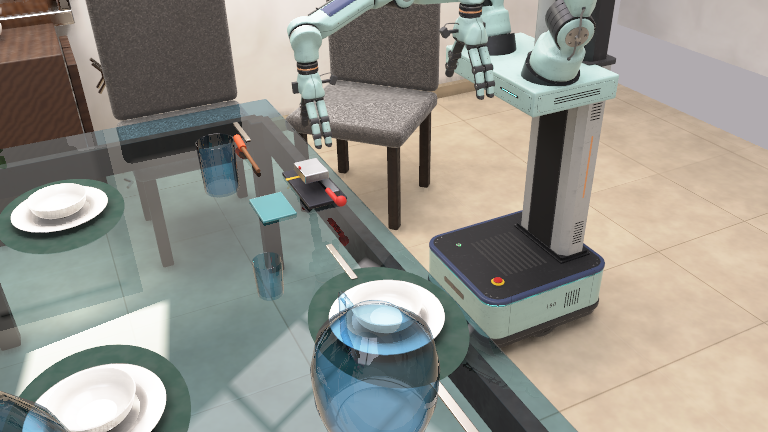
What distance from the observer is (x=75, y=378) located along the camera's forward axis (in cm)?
134.9

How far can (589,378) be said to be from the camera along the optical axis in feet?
7.99

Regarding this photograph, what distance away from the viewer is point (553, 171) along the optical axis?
8.208 ft

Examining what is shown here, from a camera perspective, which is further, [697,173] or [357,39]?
[697,173]

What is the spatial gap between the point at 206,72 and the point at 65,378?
81.50 inches

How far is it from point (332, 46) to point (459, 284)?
1.51 m

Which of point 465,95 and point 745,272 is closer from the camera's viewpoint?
point 745,272

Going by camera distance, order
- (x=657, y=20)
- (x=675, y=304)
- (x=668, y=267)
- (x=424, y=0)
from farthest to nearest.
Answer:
(x=657, y=20) > (x=668, y=267) > (x=675, y=304) > (x=424, y=0)

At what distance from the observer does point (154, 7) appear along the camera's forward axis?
297.0cm

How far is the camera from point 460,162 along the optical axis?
12.712ft

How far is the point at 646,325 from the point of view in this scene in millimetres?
2670

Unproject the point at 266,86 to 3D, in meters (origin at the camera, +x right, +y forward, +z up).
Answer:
(-0.707, 4.150, 0.779)

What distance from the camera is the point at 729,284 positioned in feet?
9.45

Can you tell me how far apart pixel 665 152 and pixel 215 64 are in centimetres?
251.8

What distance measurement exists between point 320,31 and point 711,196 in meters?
2.47

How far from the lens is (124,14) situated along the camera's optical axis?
2930 millimetres

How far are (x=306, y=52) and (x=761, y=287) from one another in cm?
215.7

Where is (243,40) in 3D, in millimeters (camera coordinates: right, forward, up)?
(-806, 3957, 1006)

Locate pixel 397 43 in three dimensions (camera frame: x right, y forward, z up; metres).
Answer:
(0.065, 3.304, 0.826)

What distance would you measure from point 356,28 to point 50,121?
146.1 cm

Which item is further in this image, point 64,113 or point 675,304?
point 64,113

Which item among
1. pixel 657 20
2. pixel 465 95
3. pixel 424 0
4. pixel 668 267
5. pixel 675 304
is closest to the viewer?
pixel 424 0

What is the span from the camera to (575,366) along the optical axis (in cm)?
248.8
